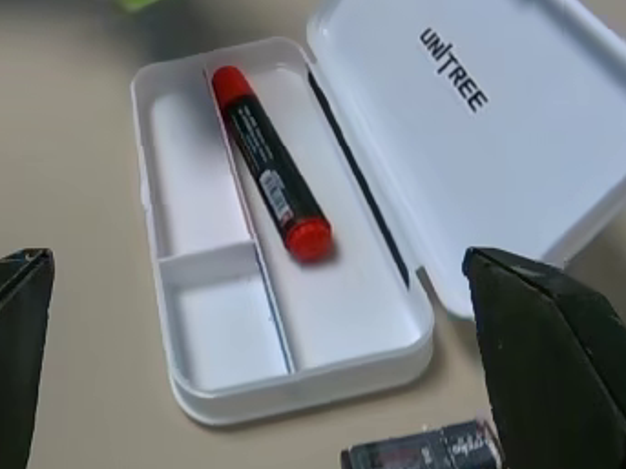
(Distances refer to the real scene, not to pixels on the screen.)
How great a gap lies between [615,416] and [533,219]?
14.3cm

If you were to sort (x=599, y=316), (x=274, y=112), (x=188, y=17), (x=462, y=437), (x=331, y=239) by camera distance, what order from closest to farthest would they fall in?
(x=599, y=316) → (x=462, y=437) → (x=331, y=239) → (x=274, y=112) → (x=188, y=17)

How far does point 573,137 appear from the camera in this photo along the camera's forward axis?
0.220m

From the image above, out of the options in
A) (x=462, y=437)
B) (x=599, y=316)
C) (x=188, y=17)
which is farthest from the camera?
(x=188, y=17)

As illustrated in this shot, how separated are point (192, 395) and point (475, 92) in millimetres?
142

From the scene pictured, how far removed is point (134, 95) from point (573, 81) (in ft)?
0.647

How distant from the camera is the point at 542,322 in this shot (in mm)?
103

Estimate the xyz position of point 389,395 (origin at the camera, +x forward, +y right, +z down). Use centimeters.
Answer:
(23.1, 2.3, 5.0)

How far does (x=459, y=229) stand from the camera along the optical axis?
0.815 feet

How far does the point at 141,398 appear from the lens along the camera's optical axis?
0.752 ft

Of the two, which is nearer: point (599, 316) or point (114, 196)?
point (599, 316)

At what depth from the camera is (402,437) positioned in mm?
207

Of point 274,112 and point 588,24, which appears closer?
point 588,24

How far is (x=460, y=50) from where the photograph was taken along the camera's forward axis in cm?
27.5

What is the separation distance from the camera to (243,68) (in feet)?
1.179

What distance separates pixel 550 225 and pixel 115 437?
0.144 m

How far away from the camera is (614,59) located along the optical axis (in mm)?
216

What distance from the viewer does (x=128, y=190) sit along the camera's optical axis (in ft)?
0.995

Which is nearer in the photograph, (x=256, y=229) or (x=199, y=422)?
(x=199, y=422)

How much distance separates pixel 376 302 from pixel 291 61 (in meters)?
0.154

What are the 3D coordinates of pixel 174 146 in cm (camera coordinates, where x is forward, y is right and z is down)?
(32.1, -6.3, -4.0)

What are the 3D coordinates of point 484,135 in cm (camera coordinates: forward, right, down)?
(25.3, 5.6, -3.3)

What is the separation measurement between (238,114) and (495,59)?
111mm
